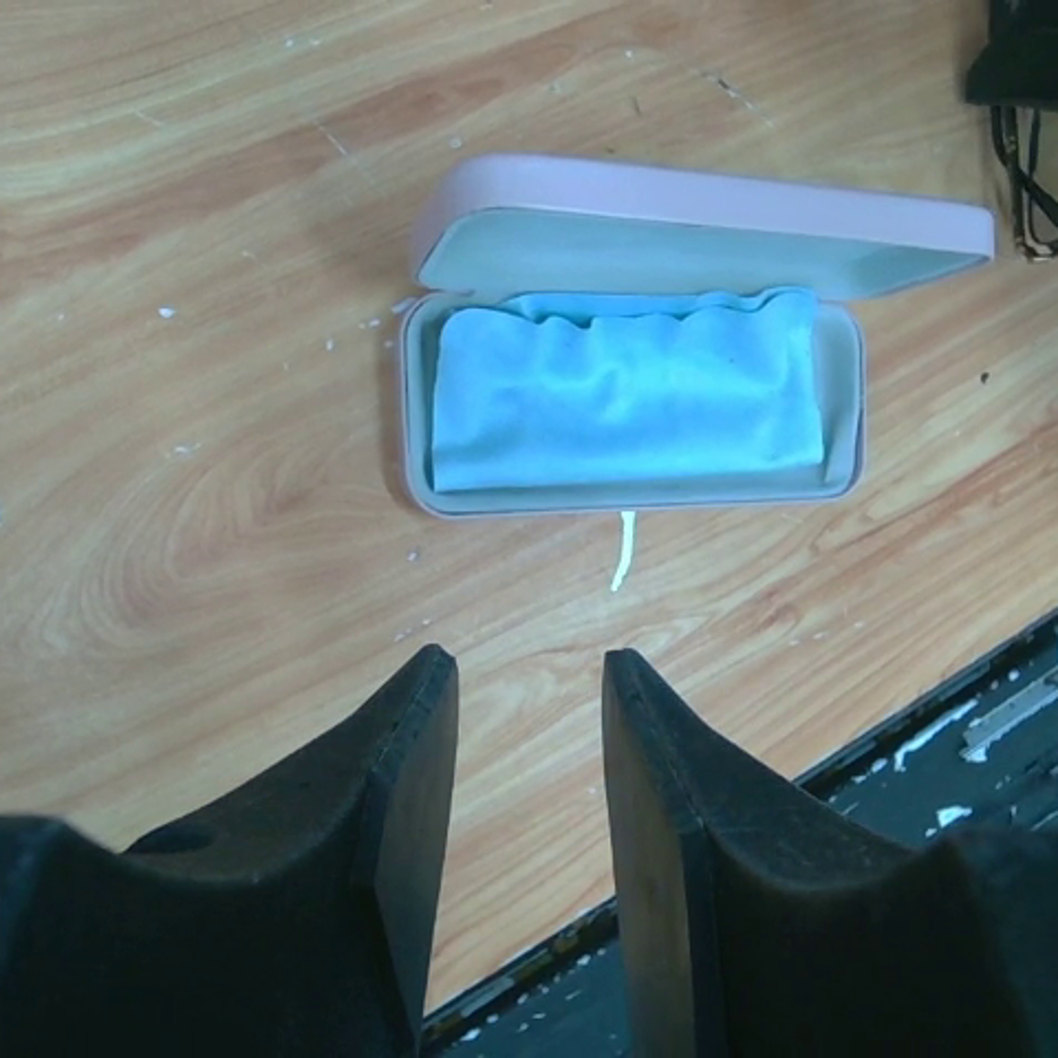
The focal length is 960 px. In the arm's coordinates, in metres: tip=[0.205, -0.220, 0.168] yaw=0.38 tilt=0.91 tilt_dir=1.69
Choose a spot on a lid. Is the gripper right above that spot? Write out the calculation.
Lid: at (536, 221)
Spot straight below the gripper: (379, 592)
Error right in the picture ≈ 0.025 m
Error up in the picture ≈ 0.095 m
Picture right, in the arm's axes = (cos(yaw), sin(yaw)) = (cos(0.38), sin(0.38)) = (0.929, 0.371)
Picture up, in the arm's axes = (-sin(yaw), cos(yaw)) = (-0.371, 0.929)
Move = error right × picture right + error up × picture up = 0.025 × (0.929, 0.371) + 0.095 × (-0.371, 0.929) = (-0.012, 0.098) m
New position = tip + move = (0.205, -0.220) + (-0.012, 0.098) = (0.193, -0.122) m
Distance to move = √((-0.012)² + 0.098²) = 0.099 m
Lined up (within 0.02 m)? 0.099 ≥ 0.02, so no
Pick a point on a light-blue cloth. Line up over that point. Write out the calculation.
Light-blue cloth: at (600, 386)
Spot straight below the gripper: (379, 592)
Error right in the picture ≈ 0.069 m
Error up in the picture ≈ 0.067 m
Picture right, in the arm's axes = (cos(yaw), sin(yaw)) = (cos(0.38), sin(0.38)) = (0.929, 0.371)
Picture up, in the arm's axes = (-sin(yaw), cos(yaw)) = (-0.371, 0.929)
Move = error right × picture right + error up × picture up = 0.069 × (0.929, 0.371) + 0.067 × (-0.371, 0.929) = (0.039, 0.088) m
New position = tip + move = (0.205, -0.220) + (0.039, 0.088) = (0.244, -0.132) m
Distance to move = √(0.039² + 0.088²) = 0.096 m
Lined up before moving (within 0.02 m)? 0.096 ≥ 0.02, so no
